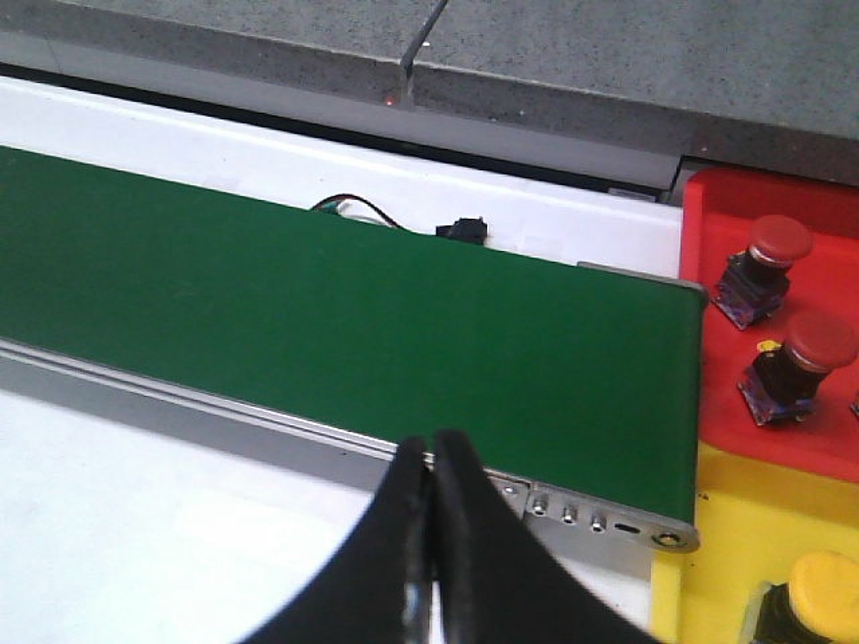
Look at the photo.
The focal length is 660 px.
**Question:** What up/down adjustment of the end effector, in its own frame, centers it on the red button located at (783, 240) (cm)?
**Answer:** 3.5cm down

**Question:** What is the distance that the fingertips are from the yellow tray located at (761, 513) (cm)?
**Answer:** 33.4cm

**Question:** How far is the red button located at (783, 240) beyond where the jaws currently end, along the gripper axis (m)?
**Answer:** 0.304m

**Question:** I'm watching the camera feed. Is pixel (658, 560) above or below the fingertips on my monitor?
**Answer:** below

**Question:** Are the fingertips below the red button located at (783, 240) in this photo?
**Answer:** yes

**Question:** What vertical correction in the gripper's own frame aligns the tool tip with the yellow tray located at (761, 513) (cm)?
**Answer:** 17.2cm down

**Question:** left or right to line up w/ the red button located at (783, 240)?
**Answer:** right

